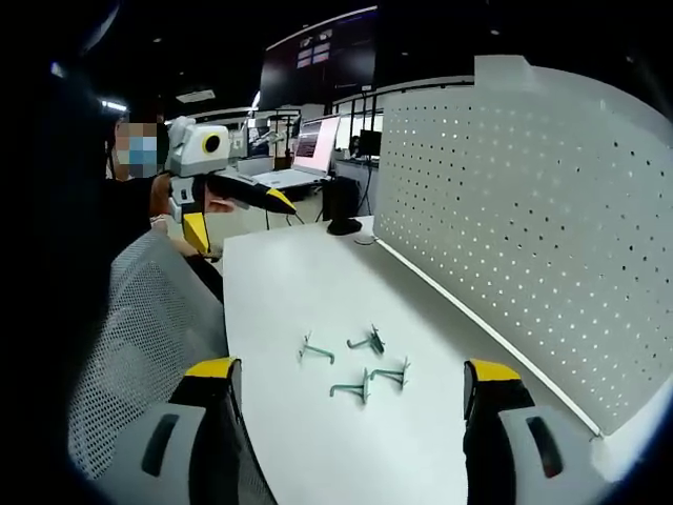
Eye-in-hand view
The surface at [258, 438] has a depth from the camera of 16cm.
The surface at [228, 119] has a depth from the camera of 433cm.
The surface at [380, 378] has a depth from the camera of 24cm.
